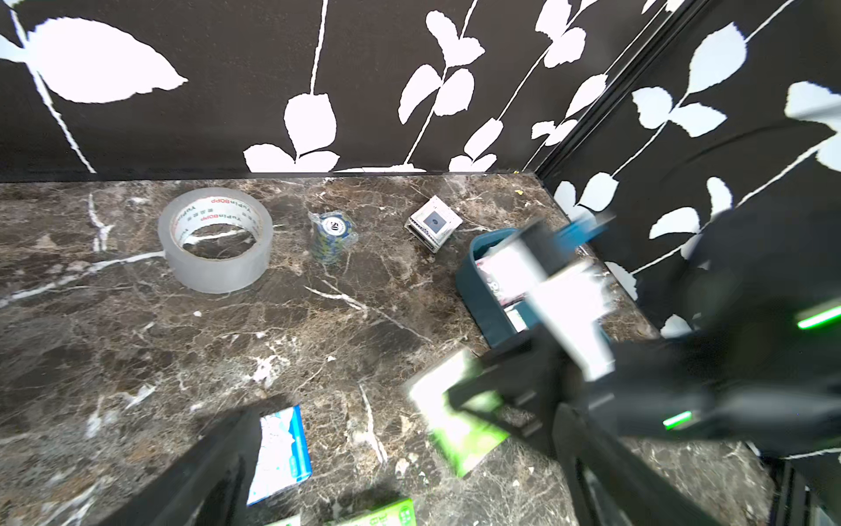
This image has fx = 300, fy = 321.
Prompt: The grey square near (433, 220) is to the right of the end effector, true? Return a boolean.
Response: true

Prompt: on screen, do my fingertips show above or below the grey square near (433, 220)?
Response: The fingertips appear below the grey square near (433, 220) in the image.

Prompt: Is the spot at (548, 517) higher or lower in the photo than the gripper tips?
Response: The spot at (548, 517) is lower in the photo.

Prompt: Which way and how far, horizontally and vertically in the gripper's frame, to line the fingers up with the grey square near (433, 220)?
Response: The sideways and vertical offset from the gripper's axis to the grey square near (433, 220) is 3.4 cm right and 8.2 cm down.

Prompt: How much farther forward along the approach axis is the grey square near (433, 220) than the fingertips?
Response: The remaining forward travel before the fingers are even with the grey square near (433, 220) is 39.3 cm.

